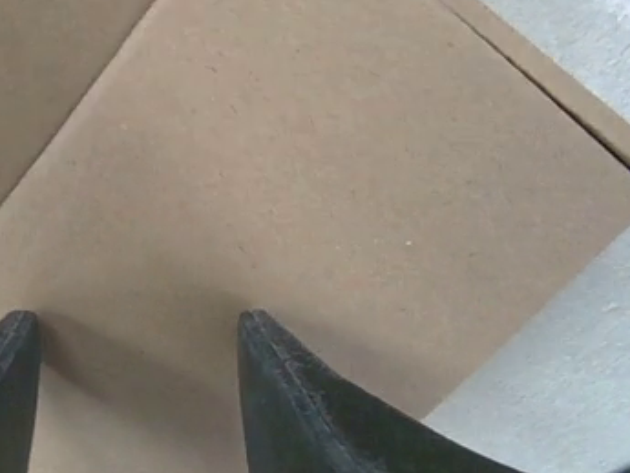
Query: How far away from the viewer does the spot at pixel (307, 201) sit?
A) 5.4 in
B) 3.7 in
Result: A
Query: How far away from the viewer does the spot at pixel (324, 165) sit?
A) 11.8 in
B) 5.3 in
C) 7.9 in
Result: B
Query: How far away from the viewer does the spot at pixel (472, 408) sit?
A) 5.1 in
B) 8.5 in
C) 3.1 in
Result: B
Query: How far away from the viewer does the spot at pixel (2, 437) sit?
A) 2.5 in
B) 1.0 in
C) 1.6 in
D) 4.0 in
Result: D
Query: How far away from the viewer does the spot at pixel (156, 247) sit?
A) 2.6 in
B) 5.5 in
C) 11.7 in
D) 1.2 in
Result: B
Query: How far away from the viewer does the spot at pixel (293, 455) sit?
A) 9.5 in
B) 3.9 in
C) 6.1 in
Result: B
